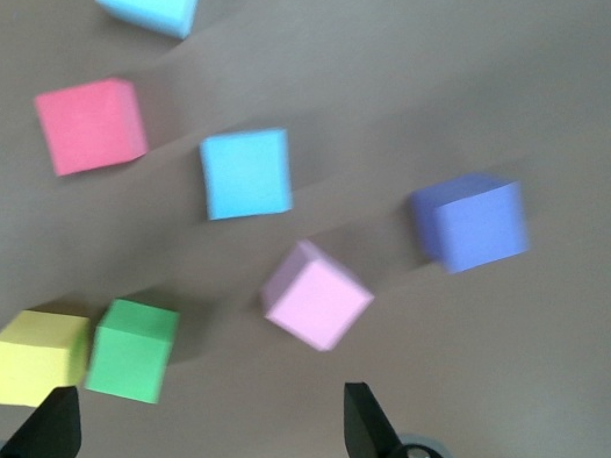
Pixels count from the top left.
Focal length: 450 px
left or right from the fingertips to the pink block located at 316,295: Right.
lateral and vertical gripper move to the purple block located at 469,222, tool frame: Right by 19 cm, up by 4 cm.
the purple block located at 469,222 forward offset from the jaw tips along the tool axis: 20 cm.
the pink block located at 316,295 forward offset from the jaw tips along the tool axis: 20 cm.
